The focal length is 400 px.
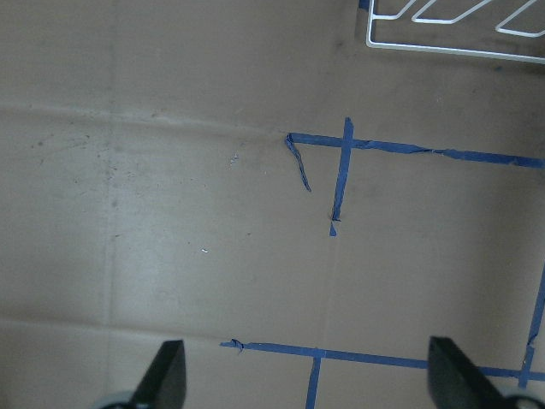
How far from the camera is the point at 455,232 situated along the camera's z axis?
436 mm

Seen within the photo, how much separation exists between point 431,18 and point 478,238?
238mm

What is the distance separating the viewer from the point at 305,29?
0.409 meters

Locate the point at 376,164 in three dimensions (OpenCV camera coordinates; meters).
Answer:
(0.111, -0.043, 0.427)

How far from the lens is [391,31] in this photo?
406mm

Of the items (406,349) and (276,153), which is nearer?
(276,153)

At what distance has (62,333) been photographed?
46.7 cm

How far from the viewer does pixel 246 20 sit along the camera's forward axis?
1.342ft

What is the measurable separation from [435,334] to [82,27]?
0.509 m

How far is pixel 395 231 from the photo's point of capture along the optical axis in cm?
43.8

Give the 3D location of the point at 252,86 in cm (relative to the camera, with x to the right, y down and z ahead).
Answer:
(-2.1, -12.4, 41.9)

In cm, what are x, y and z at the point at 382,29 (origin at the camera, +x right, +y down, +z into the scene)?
(11.2, -17.9, 40.6)

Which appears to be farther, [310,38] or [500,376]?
[500,376]

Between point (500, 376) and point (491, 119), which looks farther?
point (500, 376)

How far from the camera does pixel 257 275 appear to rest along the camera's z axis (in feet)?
1.476

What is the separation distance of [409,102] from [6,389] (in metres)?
0.577

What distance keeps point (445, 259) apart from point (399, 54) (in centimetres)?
22.7

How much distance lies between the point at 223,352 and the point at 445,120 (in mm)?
357

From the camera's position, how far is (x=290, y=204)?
0.437 meters

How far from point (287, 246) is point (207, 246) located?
0.089 m

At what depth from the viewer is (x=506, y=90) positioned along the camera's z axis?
412 mm
